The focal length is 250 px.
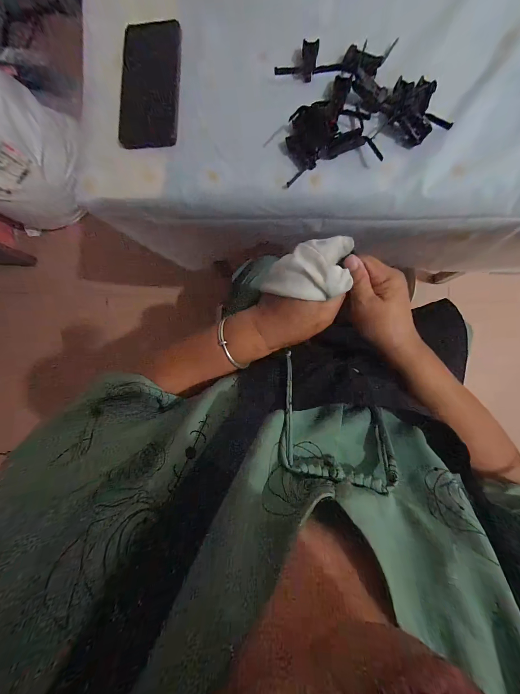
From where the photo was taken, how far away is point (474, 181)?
0.30 metres

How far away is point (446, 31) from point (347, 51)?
0.17m

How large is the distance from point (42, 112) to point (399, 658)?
1.23m

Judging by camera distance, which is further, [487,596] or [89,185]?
[89,185]

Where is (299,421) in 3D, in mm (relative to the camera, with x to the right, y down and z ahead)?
(36, 67, 226)

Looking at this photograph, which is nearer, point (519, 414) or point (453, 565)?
point (453, 565)

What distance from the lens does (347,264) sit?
25.7 cm

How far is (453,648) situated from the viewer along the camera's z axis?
124mm

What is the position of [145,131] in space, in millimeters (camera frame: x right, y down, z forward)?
(-153, -288, 335)

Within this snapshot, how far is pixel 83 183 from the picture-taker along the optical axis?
0.34 m

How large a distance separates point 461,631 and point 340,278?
0.738 ft

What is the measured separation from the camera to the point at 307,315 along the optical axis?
0.24m

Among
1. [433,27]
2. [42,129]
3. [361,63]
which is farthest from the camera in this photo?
[42,129]

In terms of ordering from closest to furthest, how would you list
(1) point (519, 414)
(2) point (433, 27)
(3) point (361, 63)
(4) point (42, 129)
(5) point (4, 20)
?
(3) point (361, 63), (2) point (433, 27), (4) point (42, 129), (1) point (519, 414), (5) point (4, 20)

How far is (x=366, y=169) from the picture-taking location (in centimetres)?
31.6

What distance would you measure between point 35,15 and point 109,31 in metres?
1.20

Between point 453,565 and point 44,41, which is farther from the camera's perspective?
point 44,41

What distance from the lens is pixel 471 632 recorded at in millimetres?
127

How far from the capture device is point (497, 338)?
844 millimetres

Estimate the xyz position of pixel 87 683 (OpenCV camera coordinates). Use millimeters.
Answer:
(-73, 141, 105)

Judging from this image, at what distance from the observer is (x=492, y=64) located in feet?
0.98

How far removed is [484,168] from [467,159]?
22mm

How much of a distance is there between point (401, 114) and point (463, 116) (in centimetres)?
7.1
